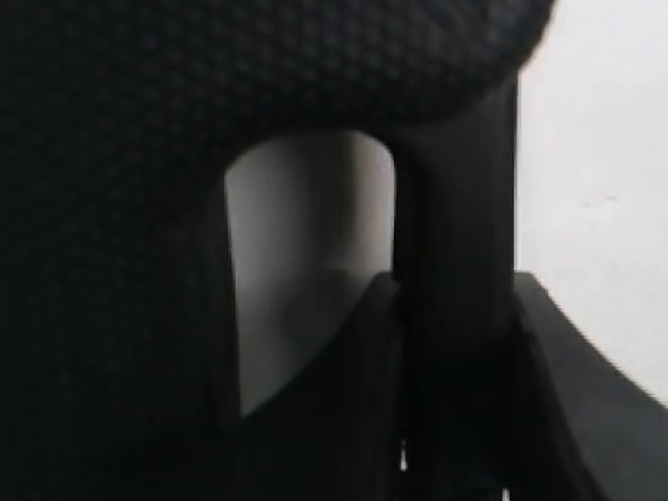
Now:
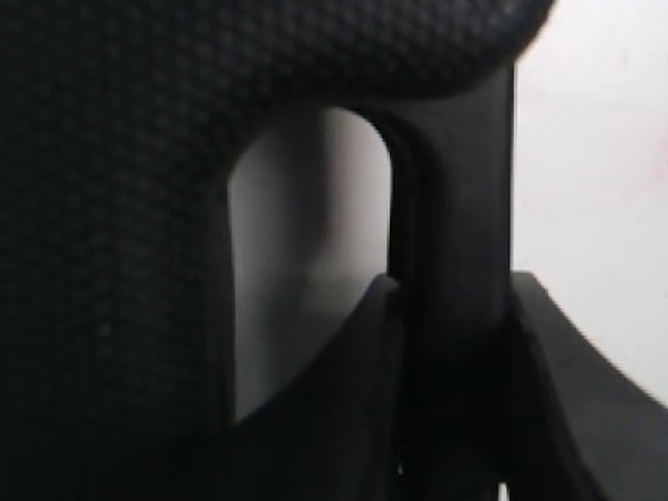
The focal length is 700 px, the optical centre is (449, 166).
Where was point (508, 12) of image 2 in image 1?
moved
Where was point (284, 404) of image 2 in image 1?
on the gripper
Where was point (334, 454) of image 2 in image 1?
on the gripper
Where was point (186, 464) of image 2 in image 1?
on the gripper
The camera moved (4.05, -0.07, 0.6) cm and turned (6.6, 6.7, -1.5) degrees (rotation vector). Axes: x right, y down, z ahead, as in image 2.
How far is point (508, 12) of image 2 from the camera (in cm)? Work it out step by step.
Match in image 1: it moved, so can't triangulate
Estimated depth: about 7.2 cm
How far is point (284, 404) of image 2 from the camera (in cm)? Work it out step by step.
Match in image 1: it moves with the camera, so can't triangulate
Estimated depth: about 7.5 cm
